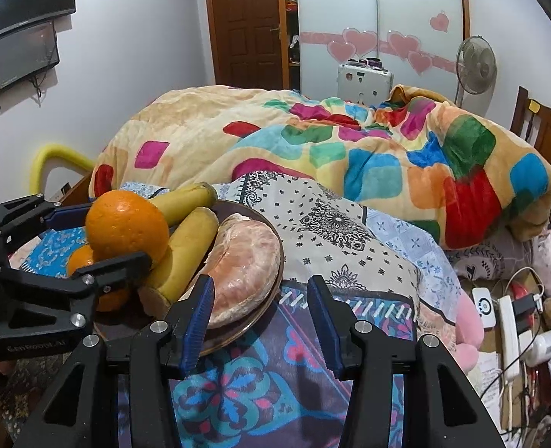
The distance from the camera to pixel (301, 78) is 1.64 m.
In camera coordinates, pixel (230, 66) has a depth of 2.15 m.
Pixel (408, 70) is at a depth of 1.34 m.
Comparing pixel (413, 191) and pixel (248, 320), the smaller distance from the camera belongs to pixel (248, 320).
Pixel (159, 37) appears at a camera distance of 1.35 m.
